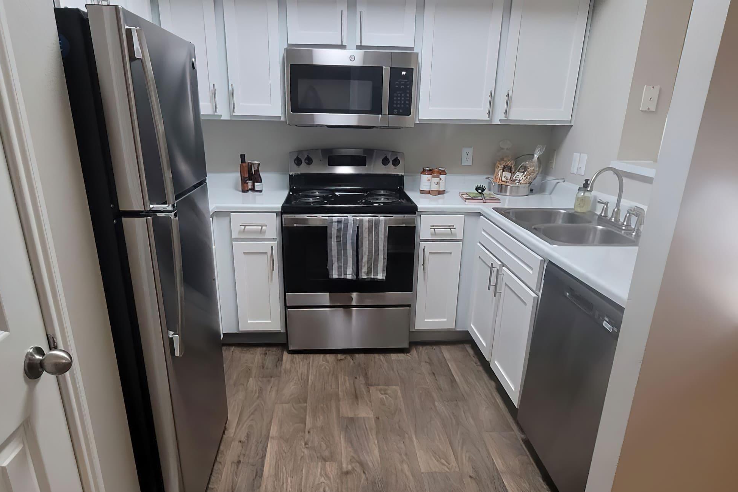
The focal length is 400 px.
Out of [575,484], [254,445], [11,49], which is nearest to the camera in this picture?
[11,49]

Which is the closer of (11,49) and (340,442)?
(11,49)

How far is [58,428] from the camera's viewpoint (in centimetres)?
81

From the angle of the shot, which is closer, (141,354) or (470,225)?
(141,354)

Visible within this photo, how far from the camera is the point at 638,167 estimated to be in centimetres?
190

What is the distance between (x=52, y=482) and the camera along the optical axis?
785 mm

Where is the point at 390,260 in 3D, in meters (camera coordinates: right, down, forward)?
(0.12, 0.08, 2.29)

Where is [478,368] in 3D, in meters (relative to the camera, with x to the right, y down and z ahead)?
(0.62, 0.70, 2.37)

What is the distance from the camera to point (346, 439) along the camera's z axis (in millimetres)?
1833

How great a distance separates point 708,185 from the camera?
2.84ft

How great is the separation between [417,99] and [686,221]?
1676 mm

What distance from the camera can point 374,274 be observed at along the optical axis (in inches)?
88.4

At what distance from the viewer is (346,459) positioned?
1730 millimetres

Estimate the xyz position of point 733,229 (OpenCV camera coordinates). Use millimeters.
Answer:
(796, -39, 907)

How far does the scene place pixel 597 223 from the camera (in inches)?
79.7

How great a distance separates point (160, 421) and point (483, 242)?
171cm

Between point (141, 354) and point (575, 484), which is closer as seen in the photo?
point (141, 354)

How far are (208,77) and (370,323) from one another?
1673 mm

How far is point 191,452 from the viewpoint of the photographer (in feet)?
4.39

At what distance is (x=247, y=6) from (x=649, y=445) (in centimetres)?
248

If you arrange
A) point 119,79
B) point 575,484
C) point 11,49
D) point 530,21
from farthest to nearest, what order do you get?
point 530,21, point 575,484, point 119,79, point 11,49

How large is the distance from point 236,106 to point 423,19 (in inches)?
45.3

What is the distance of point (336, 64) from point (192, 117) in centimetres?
104
